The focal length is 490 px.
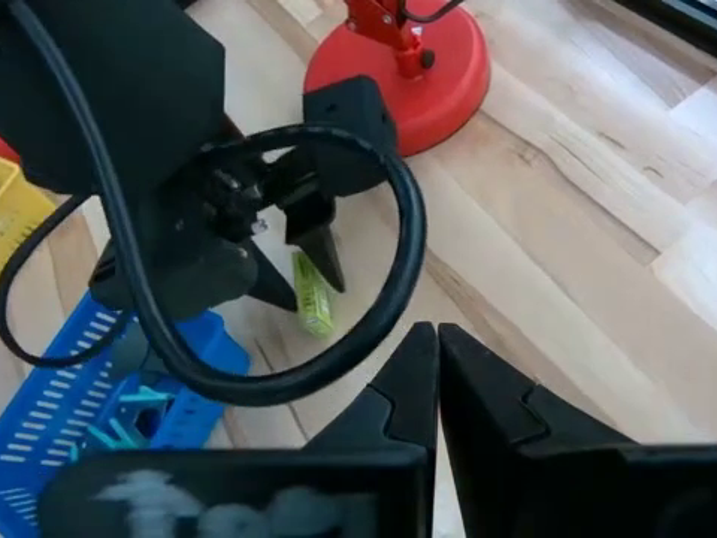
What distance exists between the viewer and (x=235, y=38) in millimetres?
495

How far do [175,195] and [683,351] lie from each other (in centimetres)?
25.6

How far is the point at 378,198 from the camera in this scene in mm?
350

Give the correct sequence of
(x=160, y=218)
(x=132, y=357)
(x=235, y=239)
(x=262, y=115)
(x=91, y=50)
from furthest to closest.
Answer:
(x=262, y=115) → (x=132, y=357) → (x=235, y=239) → (x=160, y=218) → (x=91, y=50)

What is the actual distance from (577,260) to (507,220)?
2.02 inches

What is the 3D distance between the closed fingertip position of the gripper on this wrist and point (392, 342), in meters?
0.196

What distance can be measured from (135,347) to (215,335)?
0.241ft

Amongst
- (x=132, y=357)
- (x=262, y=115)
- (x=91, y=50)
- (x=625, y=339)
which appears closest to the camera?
(x=91, y=50)

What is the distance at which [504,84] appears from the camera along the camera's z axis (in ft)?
1.157

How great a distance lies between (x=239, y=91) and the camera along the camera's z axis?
17.99 inches

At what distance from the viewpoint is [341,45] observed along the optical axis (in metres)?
0.389

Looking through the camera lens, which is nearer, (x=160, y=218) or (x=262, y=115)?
(x=160, y=218)

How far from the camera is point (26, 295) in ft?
1.450

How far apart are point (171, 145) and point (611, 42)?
0.325 m

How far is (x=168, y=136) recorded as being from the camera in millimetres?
153

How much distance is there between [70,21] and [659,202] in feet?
0.967

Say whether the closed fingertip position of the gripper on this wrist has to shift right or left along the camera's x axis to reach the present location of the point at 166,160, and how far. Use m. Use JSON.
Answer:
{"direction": "left", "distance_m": 0.079}

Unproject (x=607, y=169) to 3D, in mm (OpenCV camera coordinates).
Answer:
(159, -63, 297)

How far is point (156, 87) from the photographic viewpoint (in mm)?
147

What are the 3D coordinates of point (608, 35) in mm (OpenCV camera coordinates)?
(182, -170, 338)

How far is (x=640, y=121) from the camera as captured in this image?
11.90 inches

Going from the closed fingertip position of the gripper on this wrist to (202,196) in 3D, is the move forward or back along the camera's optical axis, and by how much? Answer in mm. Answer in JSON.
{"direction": "forward", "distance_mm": 84}

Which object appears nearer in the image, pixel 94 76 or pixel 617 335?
pixel 94 76

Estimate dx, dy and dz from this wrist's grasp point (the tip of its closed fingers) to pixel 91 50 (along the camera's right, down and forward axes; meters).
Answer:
(-0.091, -0.077, 0.028)

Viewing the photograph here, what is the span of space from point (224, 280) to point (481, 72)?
251 millimetres

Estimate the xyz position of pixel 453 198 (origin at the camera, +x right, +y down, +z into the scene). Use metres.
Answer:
(0.065, -0.048, 0.329)

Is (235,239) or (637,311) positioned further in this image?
(637,311)
